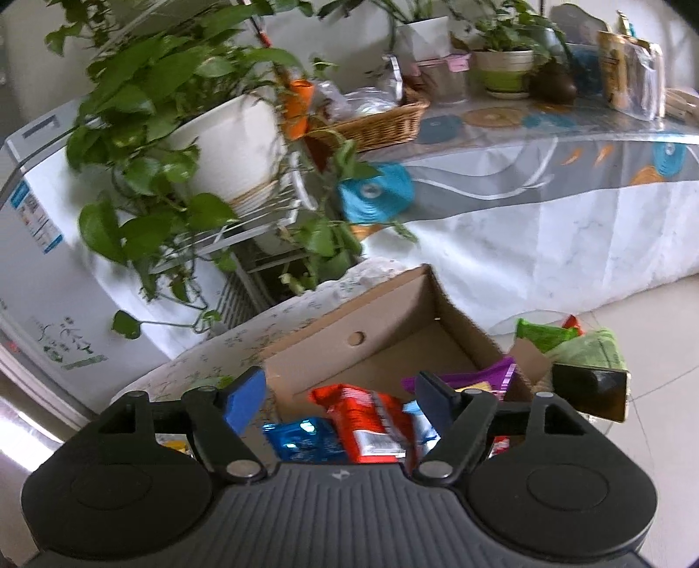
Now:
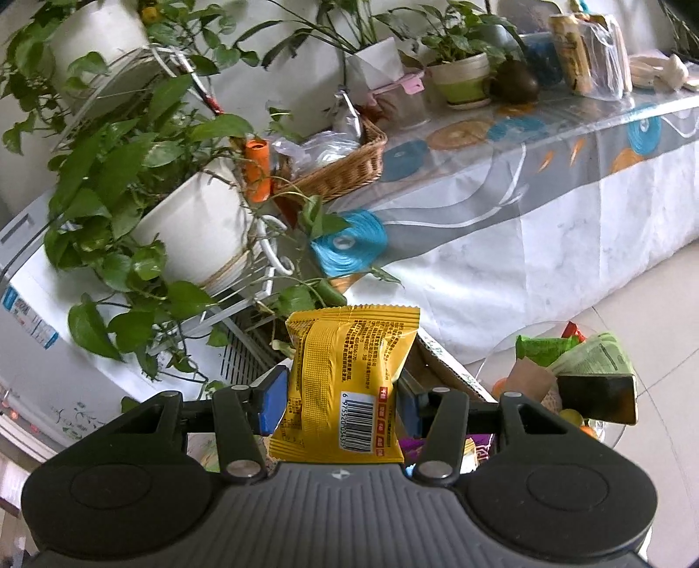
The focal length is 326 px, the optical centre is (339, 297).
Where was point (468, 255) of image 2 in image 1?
[485, 229]
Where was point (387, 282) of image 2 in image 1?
[405, 239]
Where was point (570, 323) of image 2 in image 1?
[572, 316]
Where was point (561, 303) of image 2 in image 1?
[563, 299]
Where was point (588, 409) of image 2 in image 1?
[577, 402]
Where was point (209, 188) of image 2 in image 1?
[252, 111]
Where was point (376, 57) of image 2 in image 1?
[428, 31]
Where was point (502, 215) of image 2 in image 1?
[525, 197]
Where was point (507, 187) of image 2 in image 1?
[534, 172]
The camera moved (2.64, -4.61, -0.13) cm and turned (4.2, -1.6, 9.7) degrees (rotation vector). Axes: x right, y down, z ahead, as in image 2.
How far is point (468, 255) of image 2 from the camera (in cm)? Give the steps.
Match in image 1: (485, 229)
Lens distortion: too large to triangulate
Depth by eye ~ 46.9 cm
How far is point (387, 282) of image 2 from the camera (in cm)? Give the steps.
Match in image 1: (405, 239)
Lens distortion: small
Without the rotation = (405, 239) rotated by (-4.2, 1.6, -9.7) degrees = (405, 252)
Shift in y = 252 - 282 = -30 px
Pixels from centre = 252 - 297 = -45 px
Depth = (focal length * move down - pixels from centre * move ahead) / shift = (326 * (-4.61) - (-45) * (-0.13)) / (-30) = (-1502.86 - 5.85) / (-30) = -1508.71 / (-30) = 50.3 cm
